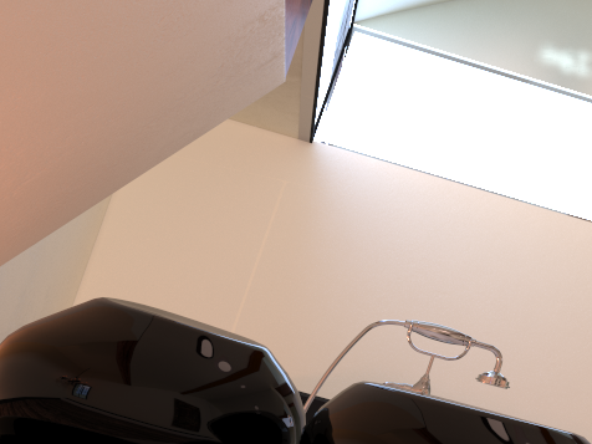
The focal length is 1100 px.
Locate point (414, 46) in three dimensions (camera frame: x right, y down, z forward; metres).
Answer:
(0.58, -0.85, 5.47)

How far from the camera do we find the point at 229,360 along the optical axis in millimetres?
397

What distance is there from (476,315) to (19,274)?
219 centimetres

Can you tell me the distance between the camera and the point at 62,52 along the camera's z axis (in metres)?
1.82

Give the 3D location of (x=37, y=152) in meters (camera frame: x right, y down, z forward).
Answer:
(-0.49, -0.13, 2.18)

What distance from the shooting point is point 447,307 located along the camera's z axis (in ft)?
17.2

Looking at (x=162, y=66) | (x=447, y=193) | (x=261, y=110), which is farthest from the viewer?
(x=447, y=193)

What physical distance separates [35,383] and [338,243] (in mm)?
4905

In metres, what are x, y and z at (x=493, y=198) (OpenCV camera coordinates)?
(0.95, -0.12, 5.32)

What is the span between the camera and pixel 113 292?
5.23 meters

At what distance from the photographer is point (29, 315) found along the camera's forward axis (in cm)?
447

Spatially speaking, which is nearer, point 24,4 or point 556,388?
point 24,4

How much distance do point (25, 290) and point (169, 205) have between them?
1.15 m

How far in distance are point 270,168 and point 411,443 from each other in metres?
5.02

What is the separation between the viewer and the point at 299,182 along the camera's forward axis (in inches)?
209

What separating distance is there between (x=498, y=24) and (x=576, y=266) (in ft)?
4.09

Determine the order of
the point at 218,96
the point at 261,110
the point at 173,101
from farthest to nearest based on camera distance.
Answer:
the point at 261,110, the point at 218,96, the point at 173,101

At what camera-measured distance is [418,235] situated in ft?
17.3

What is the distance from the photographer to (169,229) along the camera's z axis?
5.28 m

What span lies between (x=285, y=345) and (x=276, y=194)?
2.35 feet

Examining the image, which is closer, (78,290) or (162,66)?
(162,66)

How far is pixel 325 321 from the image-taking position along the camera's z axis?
5219 mm

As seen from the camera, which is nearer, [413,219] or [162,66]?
[162,66]
